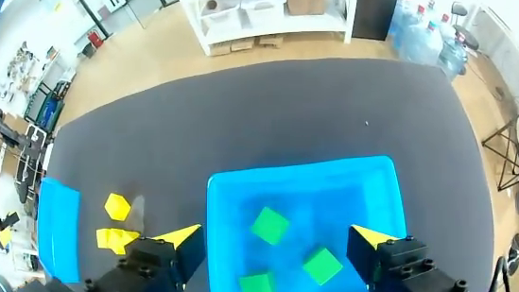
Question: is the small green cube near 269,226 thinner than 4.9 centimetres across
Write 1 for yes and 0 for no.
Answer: 1

